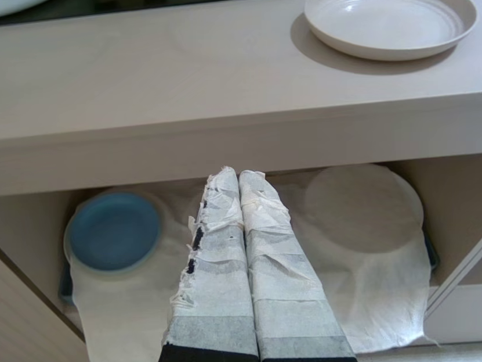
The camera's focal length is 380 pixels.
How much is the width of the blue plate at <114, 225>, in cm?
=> 19.8 centimetres or so.
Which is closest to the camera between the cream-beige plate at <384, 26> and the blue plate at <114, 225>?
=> The cream-beige plate is closest.
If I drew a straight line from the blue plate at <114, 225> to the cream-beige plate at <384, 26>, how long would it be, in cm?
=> Roughly 63.7 centimetres.
